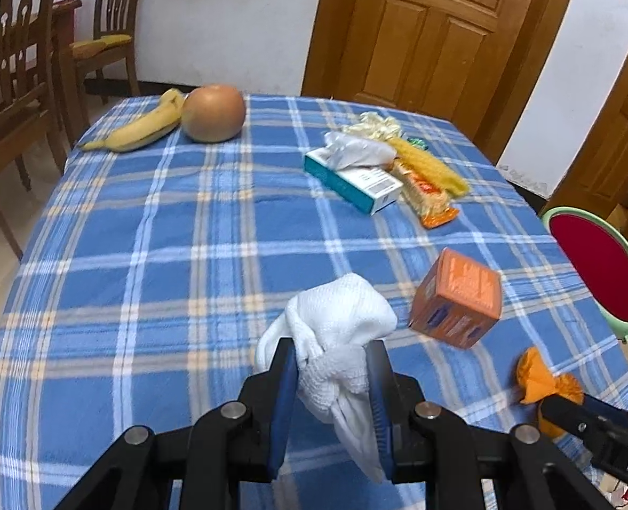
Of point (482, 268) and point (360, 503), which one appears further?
point (482, 268)

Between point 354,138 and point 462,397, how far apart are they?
22.8 centimetres

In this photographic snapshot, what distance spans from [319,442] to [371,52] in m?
1.680

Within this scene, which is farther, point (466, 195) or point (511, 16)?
point (511, 16)

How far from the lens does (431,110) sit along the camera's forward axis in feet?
4.878

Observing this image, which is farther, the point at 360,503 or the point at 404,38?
the point at 404,38

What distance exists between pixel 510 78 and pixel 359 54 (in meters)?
0.742

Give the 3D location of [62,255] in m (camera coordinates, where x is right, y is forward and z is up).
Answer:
(-0.201, 0.205, 0.001)

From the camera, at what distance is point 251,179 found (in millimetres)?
298

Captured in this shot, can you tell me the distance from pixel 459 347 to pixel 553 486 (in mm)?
174

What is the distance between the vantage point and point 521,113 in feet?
3.677

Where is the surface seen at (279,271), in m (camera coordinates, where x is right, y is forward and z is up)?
(-0.024, 0.233, -0.011)

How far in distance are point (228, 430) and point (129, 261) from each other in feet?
0.626

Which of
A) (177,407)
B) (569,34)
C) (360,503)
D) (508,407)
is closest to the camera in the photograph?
(360,503)

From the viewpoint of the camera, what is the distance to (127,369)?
163mm

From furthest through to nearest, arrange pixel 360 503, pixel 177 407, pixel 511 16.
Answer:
pixel 511 16 → pixel 177 407 → pixel 360 503

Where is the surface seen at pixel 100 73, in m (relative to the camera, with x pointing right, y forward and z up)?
(-1.320, 1.460, 1.109)

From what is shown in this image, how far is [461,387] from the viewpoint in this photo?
18.8 cm

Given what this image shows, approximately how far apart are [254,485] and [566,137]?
1.660 m

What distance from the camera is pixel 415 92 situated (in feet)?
4.778

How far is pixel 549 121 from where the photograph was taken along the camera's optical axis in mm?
1091

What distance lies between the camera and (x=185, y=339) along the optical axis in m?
0.184

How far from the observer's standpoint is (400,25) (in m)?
1.245
